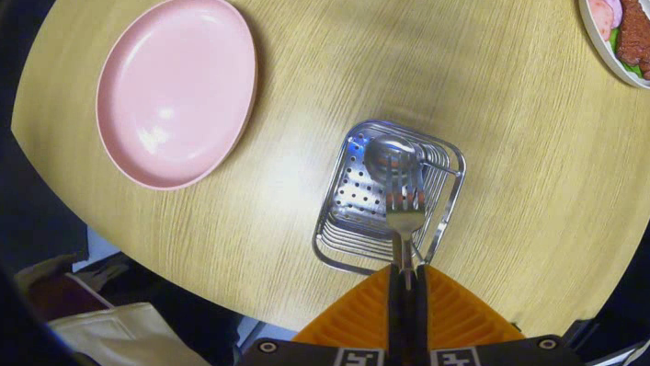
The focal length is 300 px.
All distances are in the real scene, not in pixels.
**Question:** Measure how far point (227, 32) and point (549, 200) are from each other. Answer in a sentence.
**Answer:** A straight line from point (227, 32) to point (549, 200) would be 15in long.

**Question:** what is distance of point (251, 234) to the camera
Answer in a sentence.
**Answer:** Measured from the camera, point (251, 234) is 11in away.

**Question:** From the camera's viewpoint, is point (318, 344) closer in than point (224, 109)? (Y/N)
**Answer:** Y

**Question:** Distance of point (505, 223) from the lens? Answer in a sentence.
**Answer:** The distance from the camera to point (505, 223) is 10in.

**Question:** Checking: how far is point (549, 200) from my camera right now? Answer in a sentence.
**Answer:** From the lens, point (549, 200) is about 10in away.

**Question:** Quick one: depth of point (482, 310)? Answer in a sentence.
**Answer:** Point (482, 310) has a depth from the camera of 4in.

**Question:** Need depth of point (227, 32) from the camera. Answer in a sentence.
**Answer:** The range from the camera to point (227, 32) is 10in.

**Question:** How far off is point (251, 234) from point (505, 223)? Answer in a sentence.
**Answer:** The estimated distance from point (251, 234) to point (505, 223) is 10in.

